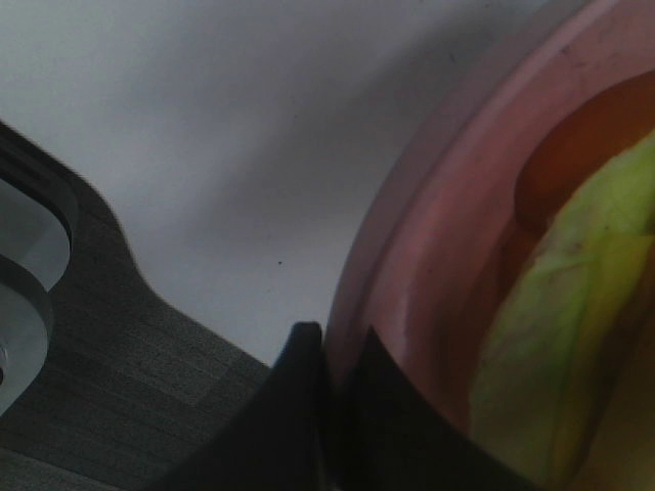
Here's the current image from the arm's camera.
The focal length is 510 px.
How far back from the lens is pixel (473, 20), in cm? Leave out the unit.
22.4

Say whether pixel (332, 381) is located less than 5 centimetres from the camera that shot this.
Nope.

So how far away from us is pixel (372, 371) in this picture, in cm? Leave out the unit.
9.1

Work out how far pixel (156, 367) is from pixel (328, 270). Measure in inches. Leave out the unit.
37.0

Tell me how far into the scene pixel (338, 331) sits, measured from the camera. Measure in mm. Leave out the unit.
100

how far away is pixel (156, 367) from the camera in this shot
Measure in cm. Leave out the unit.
107.2

